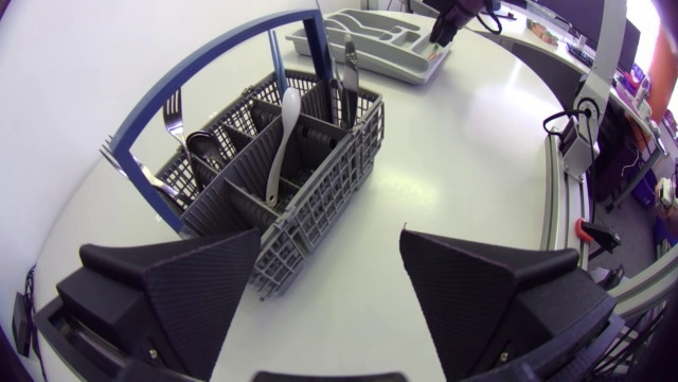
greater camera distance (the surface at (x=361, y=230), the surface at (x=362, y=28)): The surface at (x=362, y=28).
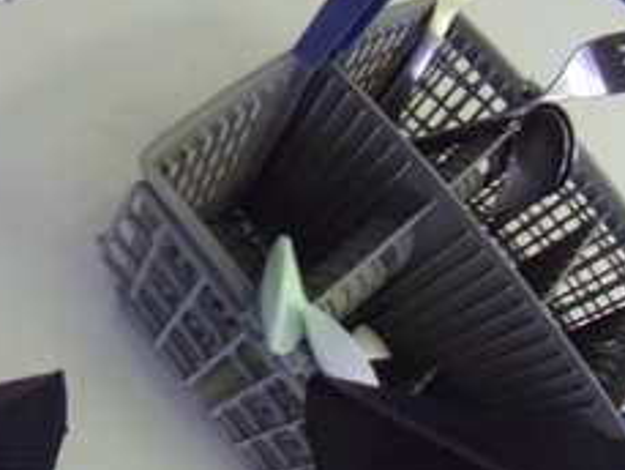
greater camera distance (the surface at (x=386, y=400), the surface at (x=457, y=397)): The surface at (x=457, y=397).
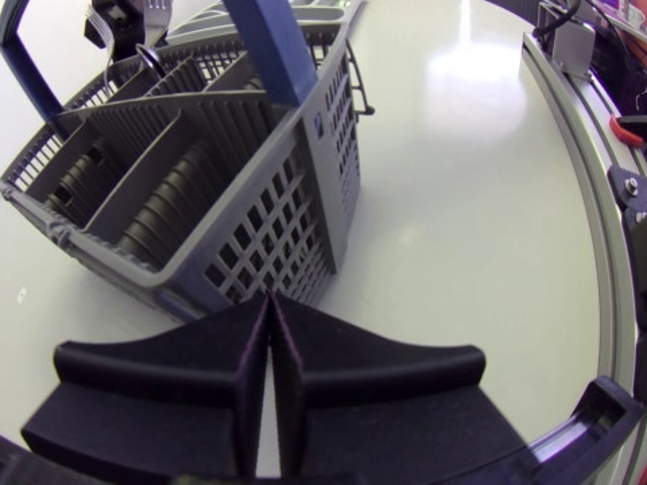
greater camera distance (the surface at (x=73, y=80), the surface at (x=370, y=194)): The surface at (x=73, y=80).
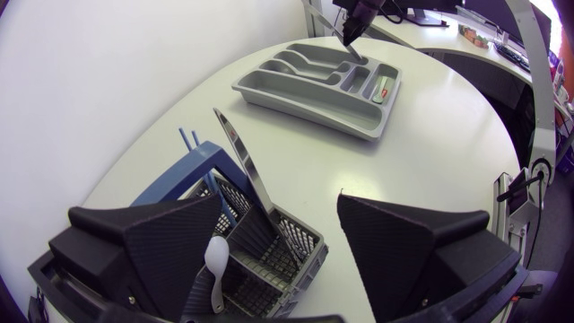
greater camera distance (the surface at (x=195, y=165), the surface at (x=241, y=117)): The surface at (x=241, y=117).
